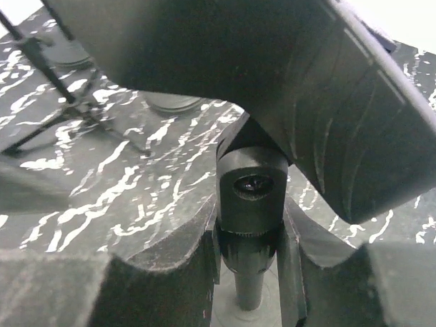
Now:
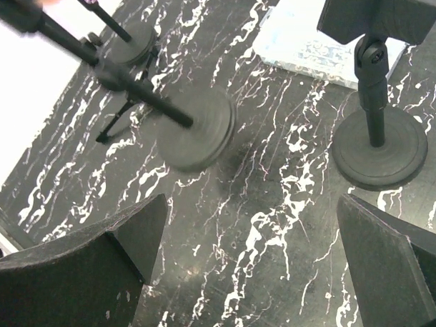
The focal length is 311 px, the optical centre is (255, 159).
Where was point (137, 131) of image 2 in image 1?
[66, 152]
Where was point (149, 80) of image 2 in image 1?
[91, 93]
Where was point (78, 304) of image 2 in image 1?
on the gripper
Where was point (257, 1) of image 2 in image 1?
hidden
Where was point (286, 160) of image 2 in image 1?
hidden
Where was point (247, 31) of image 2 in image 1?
hidden
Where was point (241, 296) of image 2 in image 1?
out of view
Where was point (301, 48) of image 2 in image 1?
hidden
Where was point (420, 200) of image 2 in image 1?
hidden
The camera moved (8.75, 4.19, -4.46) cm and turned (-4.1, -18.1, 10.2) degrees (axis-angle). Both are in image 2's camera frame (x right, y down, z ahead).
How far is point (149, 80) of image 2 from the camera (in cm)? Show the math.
Same point in image 1: (91, 93)
Lens distortion: small
Without the rotation = (91, 93) rotated by (4.1, 18.1, -10.2) degrees = (190, 97)
Shift in x = 190 - 149 = 41 px
Pixels from centre = 190 - 255 = -65 px
Depth = (focal length * move right - pixels from centre * move ahead) / shift = (311 * 8.75 - (-65) * (-4.46)) / 41 = (2721.25 - 289.9) / 41 = 2431.35 / 41 = 59.3 cm
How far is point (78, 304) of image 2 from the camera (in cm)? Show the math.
Same point in image 1: it moves with the camera, so can't triangulate
Estimated depth: about 7.6 cm
